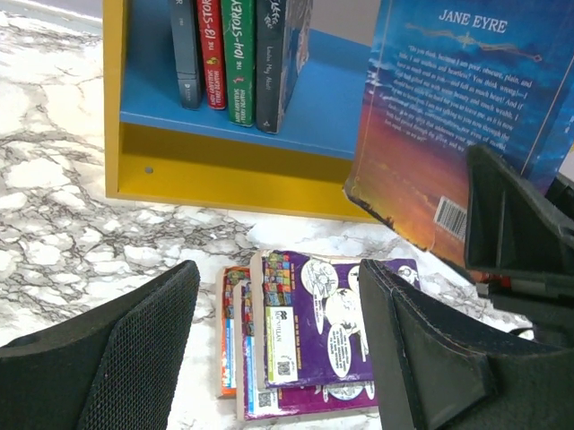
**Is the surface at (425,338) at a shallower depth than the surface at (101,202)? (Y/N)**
Y

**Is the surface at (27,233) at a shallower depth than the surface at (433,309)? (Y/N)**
N

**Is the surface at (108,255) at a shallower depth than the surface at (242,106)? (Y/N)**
N

